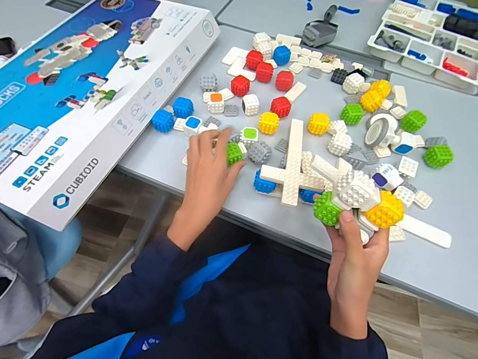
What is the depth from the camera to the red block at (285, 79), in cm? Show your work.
Opposite edges: (284, 70), (284, 91)
True size across the view ≈ 4.8 cm
Apparent size = 91 − 70 = 21 px
Focal length ≈ 240 px
Depth = focal length × true size ÷ apparent size = 240 × 4.8 ÷ 21 = 54.9 cm
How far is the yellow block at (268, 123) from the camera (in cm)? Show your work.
Opposite edges: (268, 111), (269, 135)
True size across the view ≈ 4.6 cm
Apparent size = √((269 − 268)² + (135 − 111)²) = 24 px
Depth = focal length × true size ÷ apparent size = 240 × 4.6 ÷ 24 = 46.0 cm
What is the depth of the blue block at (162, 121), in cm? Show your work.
Opposite edges: (162, 109), (162, 132)
True size across the view ≈ 4.7 cm
Apparent size = 132 − 109 = 23 px
Depth = focal length × true size ÷ apparent size = 240 × 4.7 ÷ 23 = 49.0 cm
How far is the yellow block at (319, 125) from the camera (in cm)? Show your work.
Opposite edges: (318, 112), (318, 135)
True size across the view ≈ 4.6 cm
Apparent size = 135 − 112 = 23 px
Depth = focal length × true size ÷ apparent size = 240 × 4.6 ÷ 23 = 48.0 cm
